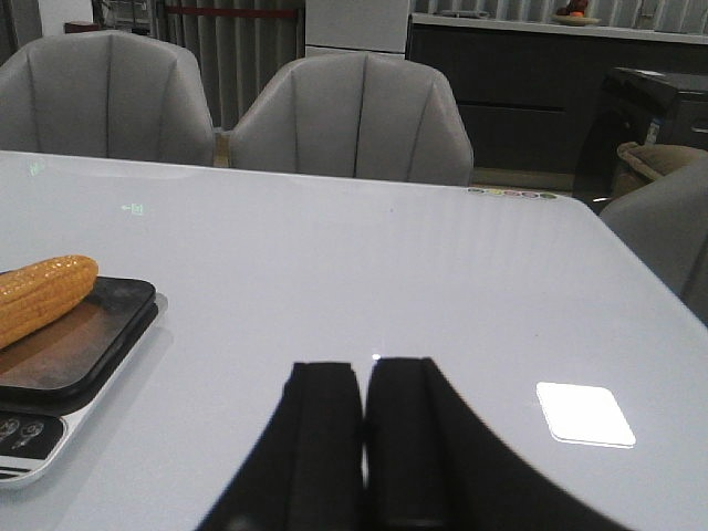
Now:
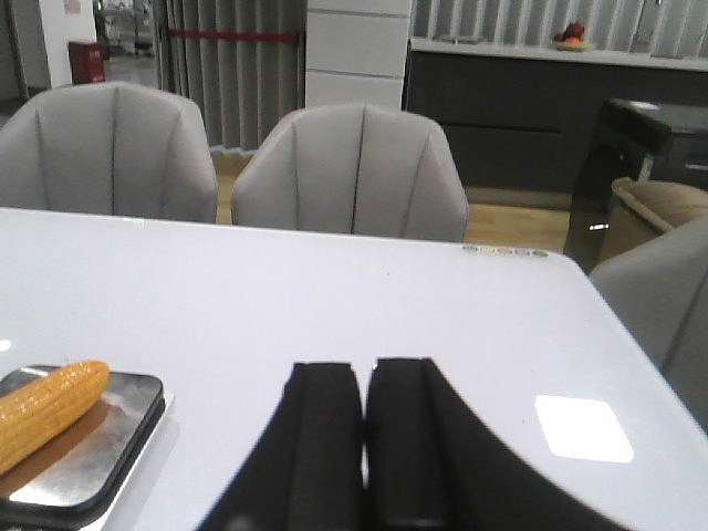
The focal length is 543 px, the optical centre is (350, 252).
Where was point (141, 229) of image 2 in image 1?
[134, 168]
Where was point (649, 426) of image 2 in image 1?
[669, 343]
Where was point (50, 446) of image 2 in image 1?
[32, 338]
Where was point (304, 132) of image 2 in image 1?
[304, 80]
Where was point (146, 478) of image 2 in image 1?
[137, 379]
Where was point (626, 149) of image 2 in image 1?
[632, 116]
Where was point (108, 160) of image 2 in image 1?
[102, 110]
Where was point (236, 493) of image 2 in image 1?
on the gripper
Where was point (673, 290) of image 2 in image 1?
[687, 226]
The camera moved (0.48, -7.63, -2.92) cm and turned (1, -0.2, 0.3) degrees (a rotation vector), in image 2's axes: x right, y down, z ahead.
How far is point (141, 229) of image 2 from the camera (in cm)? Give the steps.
Match in image 1: (134, 168)
Lens distortion: small
Corrected for the turn = (134, 168) rotated by (-1, 0.2, -0.3) degrees = (136, 179)
Shift in y = 179 - 229 = -50 px
Pixels from centre = 179 - 252 = -73 px
Depth = (focal length * move down - pixels from centre * move ahead) / shift = (543 * (-7.63) - (-73) * (-2.92)) / (-50) = (-4143.09 - 213.16) / (-50) = -4356.25 / (-50) = 87.1 cm
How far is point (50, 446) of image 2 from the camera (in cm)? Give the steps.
Match in image 1: (32, 338)
Lens distortion: small
Corrected for the turn = (32, 338) rotated by (-1, 0.2, -0.3) degrees = (34, 349)
Shift in y = 349 - 446 = -97 px
Pixels from centre = 349 - 252 = 97 px
Depth = (focal length * move down - pixels from centre * move ahead) / shift = (543 * (-7.63) - 97 * (-2.92)) / (-97) = (-4143.09 - (-283.24)) / (-97) = -3859.85 / (-97) = 39.8 cm
